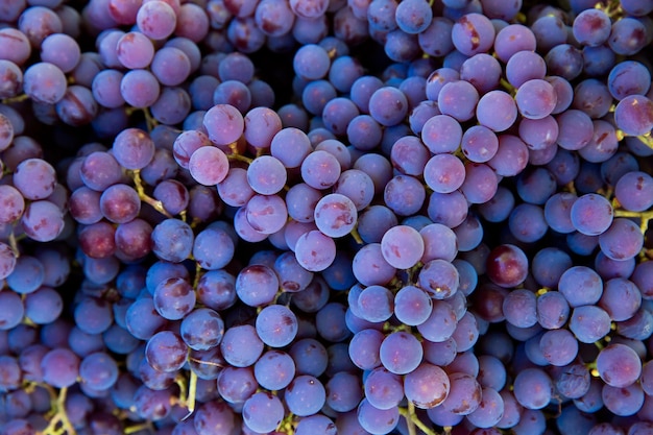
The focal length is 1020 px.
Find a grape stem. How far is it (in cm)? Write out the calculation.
Position in the image: (188, 392)
Edge pixels: (185, 419), (190, 370)
Span in the image = √((190 − 185)² + (419 − 370)²) = 49 px
True span ≈ 1.9 cm
Distance = focal length × true span / span in the image = 1020 × 1.9 / 49 = 39.6 cm
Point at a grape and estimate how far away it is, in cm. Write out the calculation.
Position in the image: (401, 353)
Edge pixels: (380, 347), (420, 358)
Span in the image = √((420 − 380)² + (358 − 347)²) = 41 px
True span ≈ 1.5 cm
Distance = focal length × true span / span in the image = 1020 × 1.5 / 41 = 37.3 cm
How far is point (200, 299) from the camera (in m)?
0.38
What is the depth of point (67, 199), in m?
0.40
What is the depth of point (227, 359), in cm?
37.3
